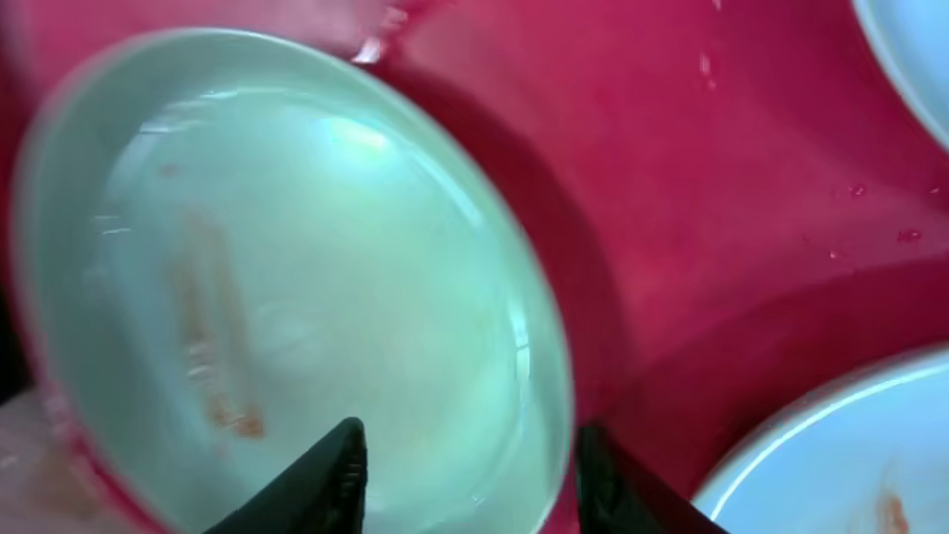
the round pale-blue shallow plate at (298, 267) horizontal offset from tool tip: Left by 5.5 centimetres.
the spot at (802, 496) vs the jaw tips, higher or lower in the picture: Lower.
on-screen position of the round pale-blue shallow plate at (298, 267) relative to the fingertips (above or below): Above.
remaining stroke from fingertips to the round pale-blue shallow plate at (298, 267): 6.7 centimetres.
